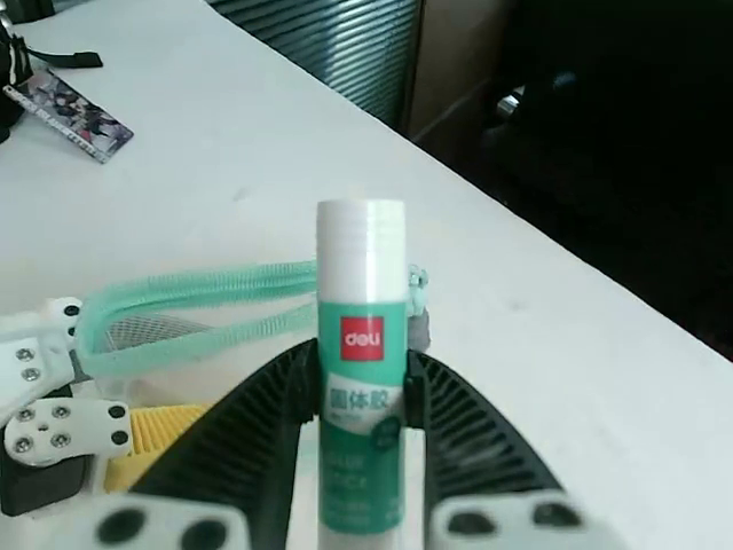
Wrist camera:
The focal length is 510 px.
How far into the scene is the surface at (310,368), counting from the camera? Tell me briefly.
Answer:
Depth: 0.126 metres.
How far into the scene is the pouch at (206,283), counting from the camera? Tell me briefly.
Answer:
Depth: 0.199 metres.
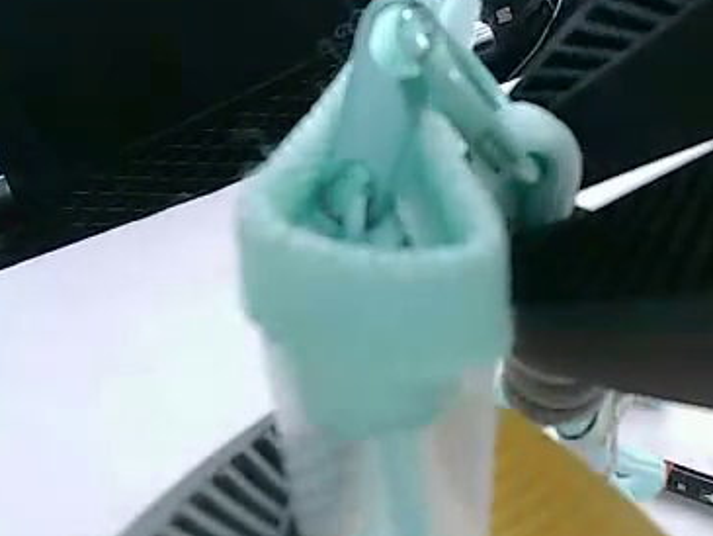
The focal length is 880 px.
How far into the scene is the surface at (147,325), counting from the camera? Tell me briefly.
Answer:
Depth: 0.473 metres.
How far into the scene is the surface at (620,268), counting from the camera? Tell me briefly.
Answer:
Depth: 0.086 metres.
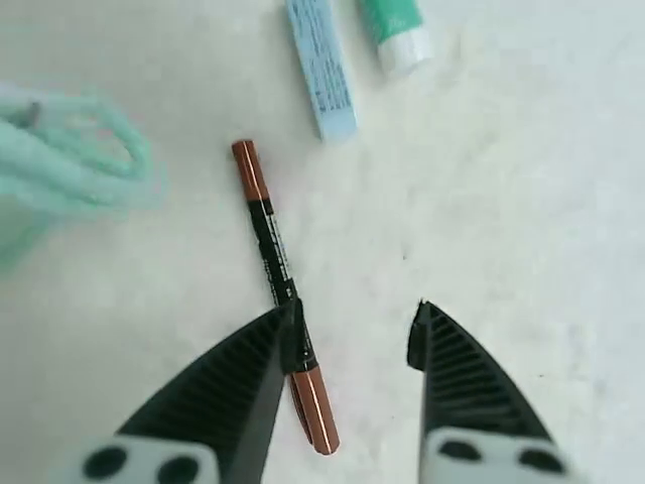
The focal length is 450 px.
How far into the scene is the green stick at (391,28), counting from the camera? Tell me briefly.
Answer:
Depth: 0.188 metres.
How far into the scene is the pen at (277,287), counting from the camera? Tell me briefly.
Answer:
Depth: 0.210 metres.
